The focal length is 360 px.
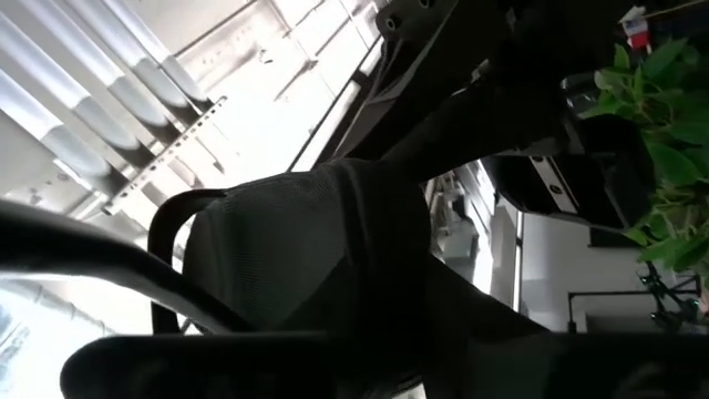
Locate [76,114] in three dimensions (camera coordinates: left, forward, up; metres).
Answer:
(1.229, 1.559, 0.391)

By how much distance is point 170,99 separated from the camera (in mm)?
1880

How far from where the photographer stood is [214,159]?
2.24 metres

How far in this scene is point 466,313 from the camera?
0.216 ft

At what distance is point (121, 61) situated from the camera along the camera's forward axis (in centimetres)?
171.6

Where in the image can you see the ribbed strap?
[299, 255]

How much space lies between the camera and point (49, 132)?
58.54 inches

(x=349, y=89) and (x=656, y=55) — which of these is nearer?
(x=656, y=55)

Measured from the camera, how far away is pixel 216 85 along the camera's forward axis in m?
2.35

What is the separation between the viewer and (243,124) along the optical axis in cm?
247.6

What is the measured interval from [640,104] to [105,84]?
2.00 m

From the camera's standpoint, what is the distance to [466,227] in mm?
4334

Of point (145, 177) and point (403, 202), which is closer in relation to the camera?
point (403, 202)

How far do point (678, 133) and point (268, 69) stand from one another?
110.99 inches

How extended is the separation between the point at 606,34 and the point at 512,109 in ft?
0.14

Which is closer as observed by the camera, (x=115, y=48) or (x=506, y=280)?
(x=115, y=48)

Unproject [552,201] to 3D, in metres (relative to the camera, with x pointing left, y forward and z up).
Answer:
(-0.089, 0.163, 0.001)

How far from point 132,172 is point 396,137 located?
77.25 inches
